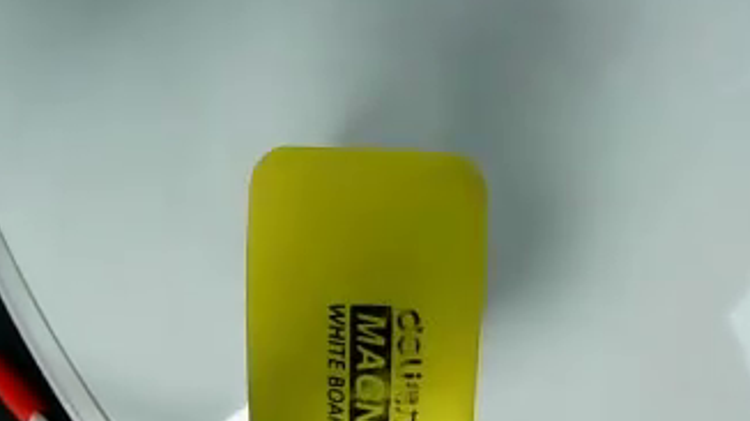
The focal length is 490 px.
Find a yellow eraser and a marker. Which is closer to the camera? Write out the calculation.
Yellow eraser: at (369, 238), depth ~ 9.0 cm
Marker: at (10, 387), depth ~ 18.1 cm
Compare the depths: 9.0 < 18.1
Answer: yellow eraser
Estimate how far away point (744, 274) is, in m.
0.182
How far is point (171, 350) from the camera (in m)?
0.184
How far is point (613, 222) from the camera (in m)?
0.183
